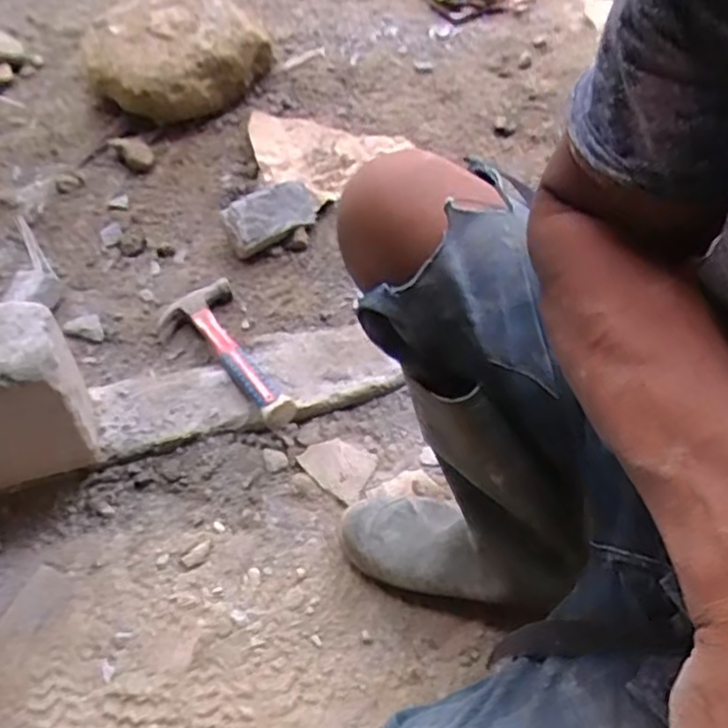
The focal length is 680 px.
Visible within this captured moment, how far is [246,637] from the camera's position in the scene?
72.2 centimetres

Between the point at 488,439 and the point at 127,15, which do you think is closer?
the point at 488,439

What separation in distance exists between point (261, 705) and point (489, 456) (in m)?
0.361

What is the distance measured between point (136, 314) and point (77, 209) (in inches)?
10.82

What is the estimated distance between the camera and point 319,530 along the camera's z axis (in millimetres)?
800

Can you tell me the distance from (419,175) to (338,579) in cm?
46.4

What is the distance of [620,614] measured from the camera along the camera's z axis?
1.539ft

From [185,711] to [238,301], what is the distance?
0.553 metres

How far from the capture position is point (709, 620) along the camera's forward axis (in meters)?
0.211

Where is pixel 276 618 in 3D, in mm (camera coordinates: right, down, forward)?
(-96, 280, 738)

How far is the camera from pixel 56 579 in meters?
0.751

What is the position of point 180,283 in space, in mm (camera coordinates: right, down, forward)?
(-277, -122, 1025)

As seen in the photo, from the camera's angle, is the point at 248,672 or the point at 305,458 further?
the point at 305,458

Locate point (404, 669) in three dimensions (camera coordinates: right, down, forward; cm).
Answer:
(4.3, 32.5, 71.2)

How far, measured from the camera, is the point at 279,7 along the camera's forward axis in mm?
1469

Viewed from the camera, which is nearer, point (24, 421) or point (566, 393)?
point (566, 393)

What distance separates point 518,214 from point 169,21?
97.6 centimetres

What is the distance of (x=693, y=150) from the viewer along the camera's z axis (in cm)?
26.8

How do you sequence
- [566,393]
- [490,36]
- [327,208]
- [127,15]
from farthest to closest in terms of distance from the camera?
[490,36] → [127,15] → [327,208] → [566,393]

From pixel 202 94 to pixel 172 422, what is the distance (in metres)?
0.682

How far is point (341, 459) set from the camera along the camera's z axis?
84.4 centimetres

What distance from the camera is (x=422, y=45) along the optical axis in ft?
4.638

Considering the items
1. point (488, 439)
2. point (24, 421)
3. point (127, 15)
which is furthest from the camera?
point (127, 15)
